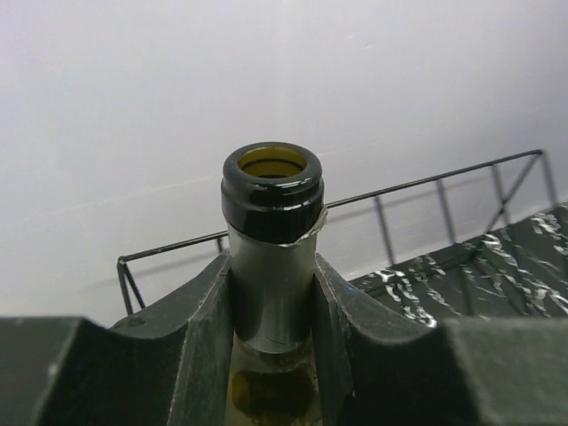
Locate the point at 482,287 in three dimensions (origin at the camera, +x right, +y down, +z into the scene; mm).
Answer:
(317, 110, 533)

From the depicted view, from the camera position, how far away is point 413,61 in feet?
1.087

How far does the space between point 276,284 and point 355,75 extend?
0.268 metres

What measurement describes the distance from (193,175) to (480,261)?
1.628 feet

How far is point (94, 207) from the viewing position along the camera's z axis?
0.980 feet

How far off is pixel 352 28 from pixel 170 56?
0.150m

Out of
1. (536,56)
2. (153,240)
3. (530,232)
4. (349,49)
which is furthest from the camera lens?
(530,232)

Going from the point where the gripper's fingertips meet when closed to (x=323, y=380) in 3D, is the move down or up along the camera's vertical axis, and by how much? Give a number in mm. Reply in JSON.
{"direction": "down", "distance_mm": 30}

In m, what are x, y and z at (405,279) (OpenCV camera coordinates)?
(0.198, 0.098, 0.538)

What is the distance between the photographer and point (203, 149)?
0.999 ft

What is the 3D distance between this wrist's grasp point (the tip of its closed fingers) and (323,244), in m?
0.326

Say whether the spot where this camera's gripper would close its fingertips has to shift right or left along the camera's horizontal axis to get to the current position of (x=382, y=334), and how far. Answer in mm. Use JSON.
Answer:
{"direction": "right", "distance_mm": 20}

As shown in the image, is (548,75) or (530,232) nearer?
(548,75)

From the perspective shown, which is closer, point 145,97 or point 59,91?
point 59,91

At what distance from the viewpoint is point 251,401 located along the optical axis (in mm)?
128

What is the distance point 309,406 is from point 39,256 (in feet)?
0.951

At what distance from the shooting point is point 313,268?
11.5 centimetres

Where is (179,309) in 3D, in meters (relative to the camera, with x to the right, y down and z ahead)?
(-0.023, 0.022, 0.082)

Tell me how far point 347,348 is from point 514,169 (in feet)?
1.962

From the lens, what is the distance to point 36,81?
224 millimetres

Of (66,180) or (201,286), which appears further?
(66,180)

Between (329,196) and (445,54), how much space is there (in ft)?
0.607

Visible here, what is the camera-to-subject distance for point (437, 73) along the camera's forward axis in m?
0.352

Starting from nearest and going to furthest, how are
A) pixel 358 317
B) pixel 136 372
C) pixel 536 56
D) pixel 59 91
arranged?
pixel 136 372, pixel 358 317, pixel 59 91, pixel 536 56

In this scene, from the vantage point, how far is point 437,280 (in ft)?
1.765

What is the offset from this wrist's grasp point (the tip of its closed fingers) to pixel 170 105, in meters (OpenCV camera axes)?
(-0.081, -0.104, 0.119)

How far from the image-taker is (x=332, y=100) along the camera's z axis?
0.325m
